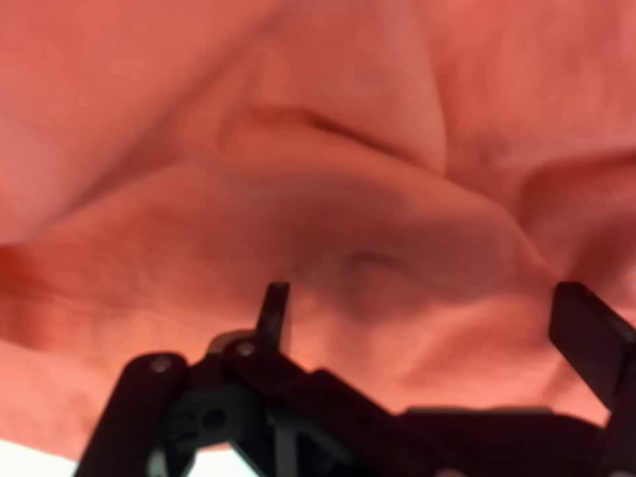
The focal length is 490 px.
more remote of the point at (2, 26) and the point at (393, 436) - The point at (2, 26).
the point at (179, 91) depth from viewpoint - 14.0 cm.
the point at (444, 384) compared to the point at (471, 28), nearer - The point at (471, 28).
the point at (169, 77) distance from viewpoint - 13.7 cm.
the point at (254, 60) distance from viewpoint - 14.0 cm.
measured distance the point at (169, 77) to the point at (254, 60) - 2.4 cm.
